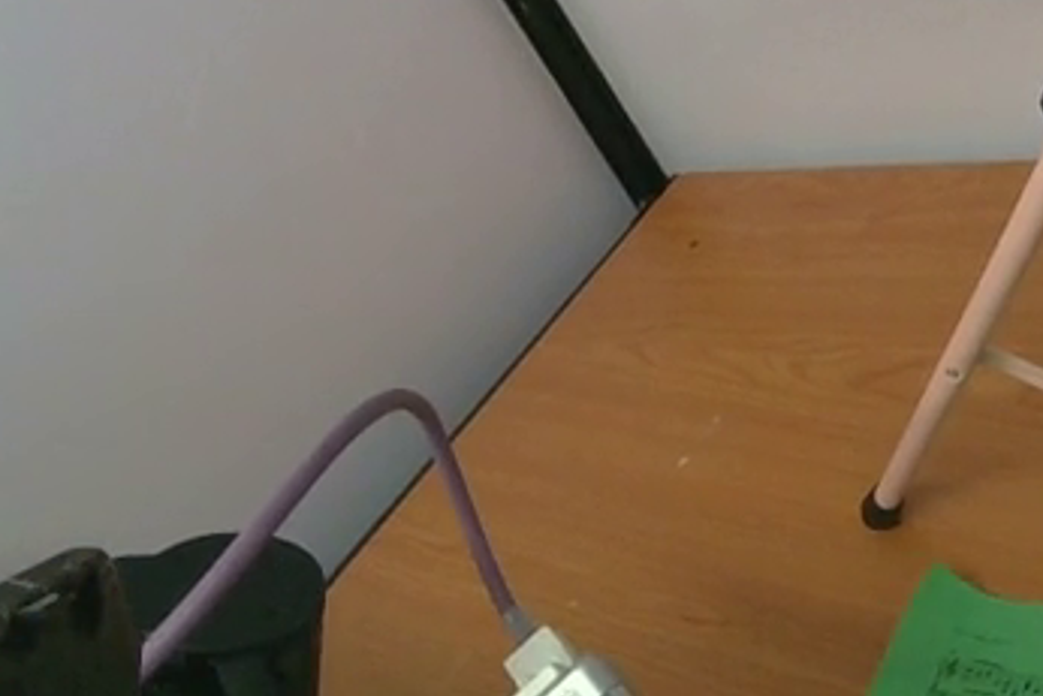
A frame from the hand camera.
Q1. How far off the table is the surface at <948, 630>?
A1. 0.0 in.

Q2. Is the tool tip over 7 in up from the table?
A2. Yes.

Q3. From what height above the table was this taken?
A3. 17.5 in.

